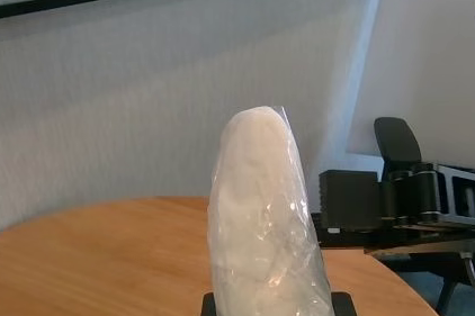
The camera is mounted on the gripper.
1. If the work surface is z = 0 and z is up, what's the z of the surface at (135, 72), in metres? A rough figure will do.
0.13
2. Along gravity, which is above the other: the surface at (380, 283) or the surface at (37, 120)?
surface at (37, 120)
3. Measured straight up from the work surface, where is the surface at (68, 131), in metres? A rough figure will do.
0.09
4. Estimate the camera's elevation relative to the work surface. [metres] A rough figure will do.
0.34
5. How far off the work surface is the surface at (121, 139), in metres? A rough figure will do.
0.04
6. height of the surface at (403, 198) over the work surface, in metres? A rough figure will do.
0.26
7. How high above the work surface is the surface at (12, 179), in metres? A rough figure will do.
0.06
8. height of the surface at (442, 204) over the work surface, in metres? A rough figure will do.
0.26
